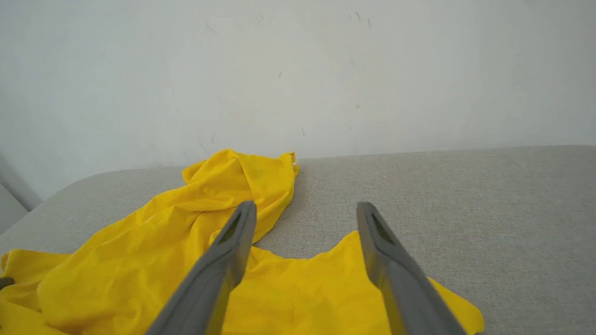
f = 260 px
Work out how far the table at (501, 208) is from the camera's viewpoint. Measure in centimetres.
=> 28.6 cm
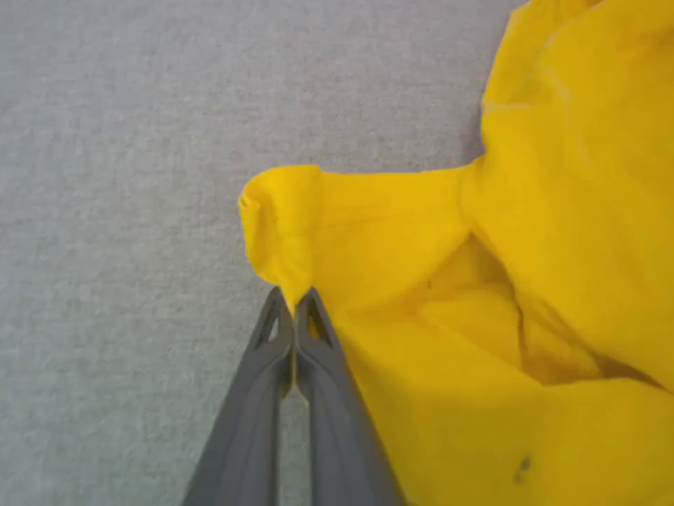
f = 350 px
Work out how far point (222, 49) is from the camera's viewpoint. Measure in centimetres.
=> 15.9 cm
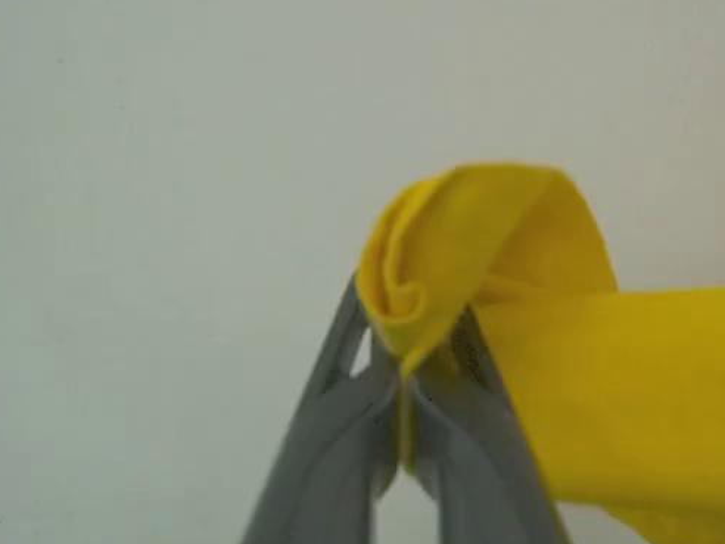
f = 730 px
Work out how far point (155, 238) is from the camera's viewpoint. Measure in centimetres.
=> 26.2 cm
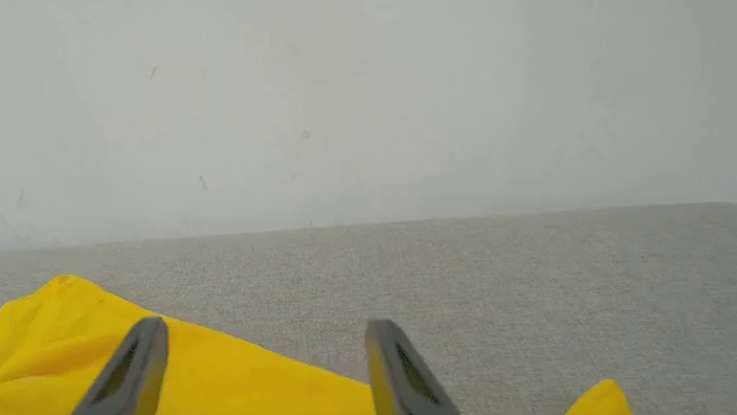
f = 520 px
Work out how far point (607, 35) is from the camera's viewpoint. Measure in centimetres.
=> 55.7 cm
